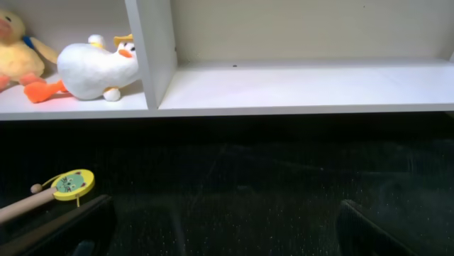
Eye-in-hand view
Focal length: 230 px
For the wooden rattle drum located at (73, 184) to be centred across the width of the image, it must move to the right.
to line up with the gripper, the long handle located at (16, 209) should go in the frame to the right.
